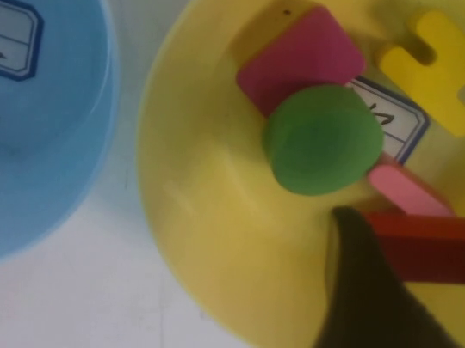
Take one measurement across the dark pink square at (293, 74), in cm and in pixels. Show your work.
Physical size ≈ 3.3 cm
Edges: (255, 105), (346, 32)
Size in pixels = √((346 − 255)² + (105 − 32)²) = 117 px
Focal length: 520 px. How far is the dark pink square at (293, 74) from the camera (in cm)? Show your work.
Distance from the camera = focal length × physical size / size in pixels = 520 × 3.3 / 117 = 14.7 cm
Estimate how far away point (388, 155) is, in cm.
16.4
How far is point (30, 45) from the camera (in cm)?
16.9
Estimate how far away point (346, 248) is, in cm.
9.3
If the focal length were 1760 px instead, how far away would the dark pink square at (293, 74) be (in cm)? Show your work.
Distance from the camera = focal length × physical size / size in pixels = 1760 × 3.3 / 117 = 49.6 cm
